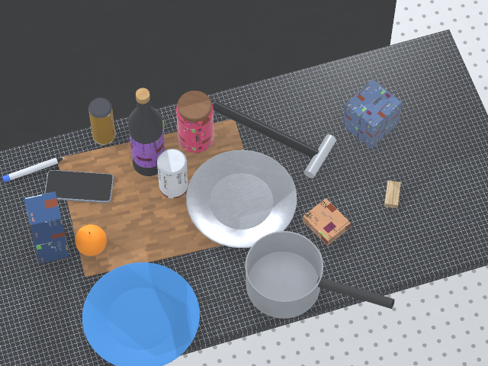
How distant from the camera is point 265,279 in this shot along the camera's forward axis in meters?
3.734

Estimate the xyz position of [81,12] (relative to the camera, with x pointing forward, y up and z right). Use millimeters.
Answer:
(4077, 413, -395)

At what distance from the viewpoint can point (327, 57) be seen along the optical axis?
4628mm

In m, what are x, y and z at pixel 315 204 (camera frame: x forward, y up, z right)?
(3.827, -0.049, 0.162)

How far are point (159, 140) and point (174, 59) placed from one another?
688 mm

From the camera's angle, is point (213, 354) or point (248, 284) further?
point (213, 354)

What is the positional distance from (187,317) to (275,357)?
0.967m

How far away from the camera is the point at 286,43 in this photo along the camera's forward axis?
4.498 metres

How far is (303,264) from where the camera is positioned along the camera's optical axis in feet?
12.306

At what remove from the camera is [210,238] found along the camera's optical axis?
3.763 meters

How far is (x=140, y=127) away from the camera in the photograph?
3.681 metres

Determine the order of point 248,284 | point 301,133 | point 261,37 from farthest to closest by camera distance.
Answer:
1. point 261,37
2. point 301,133
3. point 248,284

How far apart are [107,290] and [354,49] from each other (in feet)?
4.137

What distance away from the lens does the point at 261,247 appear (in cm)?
371.6

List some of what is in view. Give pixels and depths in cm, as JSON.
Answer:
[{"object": "pot", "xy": [293, 277], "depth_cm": 373.7}, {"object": "box", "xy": [371, 113], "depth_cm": 382.6}]

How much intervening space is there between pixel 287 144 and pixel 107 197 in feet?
1.422

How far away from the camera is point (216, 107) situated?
392.1 cm

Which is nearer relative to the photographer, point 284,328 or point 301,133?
point 301,133
